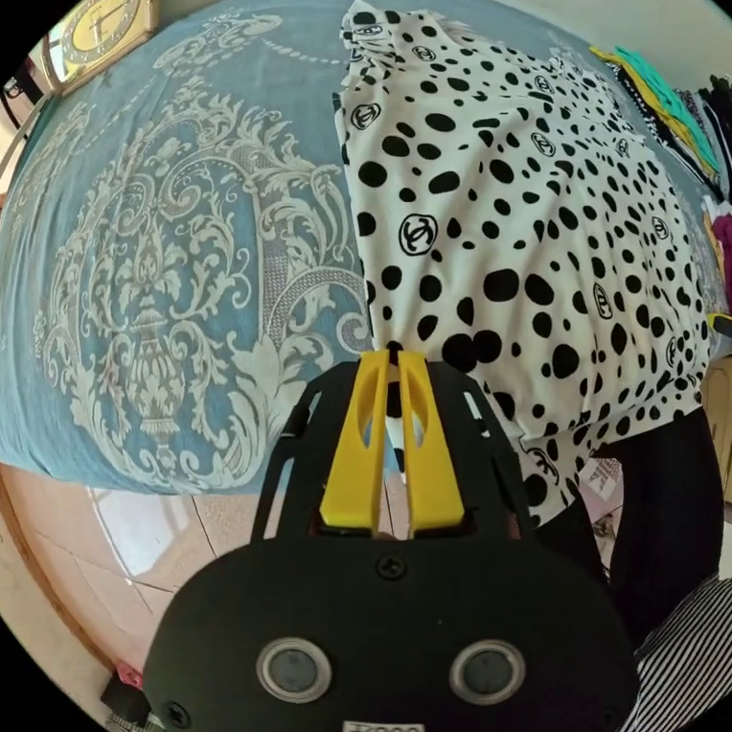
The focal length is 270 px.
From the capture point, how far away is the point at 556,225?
24.3cm

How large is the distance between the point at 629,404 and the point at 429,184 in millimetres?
363

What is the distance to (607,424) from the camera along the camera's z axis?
24.2 centimetres

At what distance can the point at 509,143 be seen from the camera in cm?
24.9

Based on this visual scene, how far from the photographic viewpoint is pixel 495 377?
0.225 metres

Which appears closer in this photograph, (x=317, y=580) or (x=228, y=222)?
(x=317, y=580)

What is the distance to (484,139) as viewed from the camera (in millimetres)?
241

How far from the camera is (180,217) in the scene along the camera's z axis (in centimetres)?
24.0

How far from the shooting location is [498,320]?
229 millimetres

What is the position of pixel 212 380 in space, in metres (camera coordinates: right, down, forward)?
(-0.149, 0.014, 0.238)

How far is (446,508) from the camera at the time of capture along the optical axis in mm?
62

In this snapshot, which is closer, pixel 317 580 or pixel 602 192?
pixel 317 580

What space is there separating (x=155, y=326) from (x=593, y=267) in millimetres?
513

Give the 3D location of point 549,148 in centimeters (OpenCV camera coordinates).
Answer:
(25.9, -32.1, 25.1)

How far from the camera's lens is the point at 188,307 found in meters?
0.240

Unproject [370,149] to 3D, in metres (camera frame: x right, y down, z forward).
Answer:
(-0.001, -0.229, 0.231)

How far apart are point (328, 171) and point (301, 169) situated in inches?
1.21

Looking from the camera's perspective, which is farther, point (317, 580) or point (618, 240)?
point (618, 240)

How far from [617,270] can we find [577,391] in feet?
0.647

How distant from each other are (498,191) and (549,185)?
85 mm

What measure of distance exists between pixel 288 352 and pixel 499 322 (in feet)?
0.650
